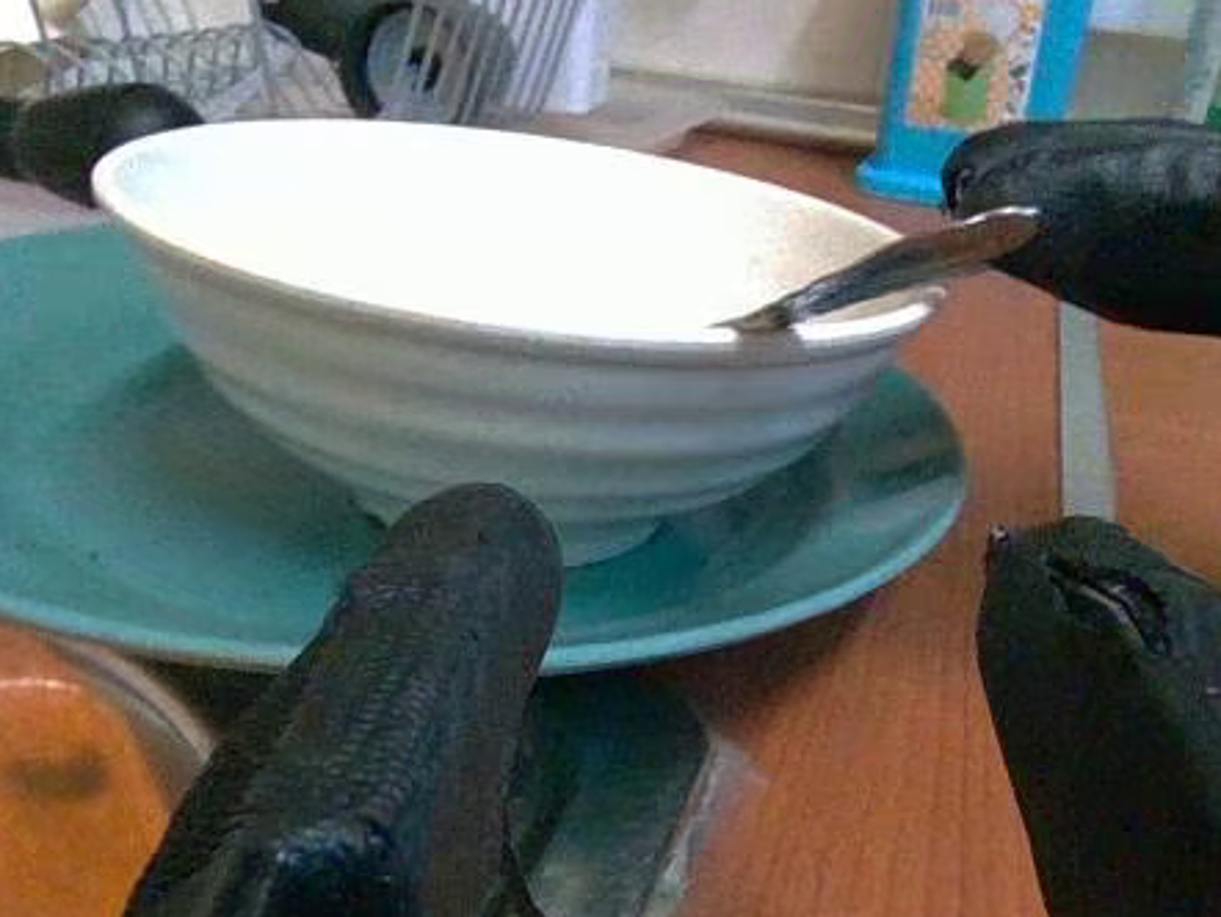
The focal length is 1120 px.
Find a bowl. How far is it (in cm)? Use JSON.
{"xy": [573, 288], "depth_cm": 28.8}
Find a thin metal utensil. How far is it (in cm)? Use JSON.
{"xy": [921, 261], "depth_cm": 15.2}
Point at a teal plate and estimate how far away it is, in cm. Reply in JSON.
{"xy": [1, 429], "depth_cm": 20.9}
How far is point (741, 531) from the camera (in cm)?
22.6
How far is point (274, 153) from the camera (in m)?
0.25
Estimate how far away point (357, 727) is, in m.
0.06
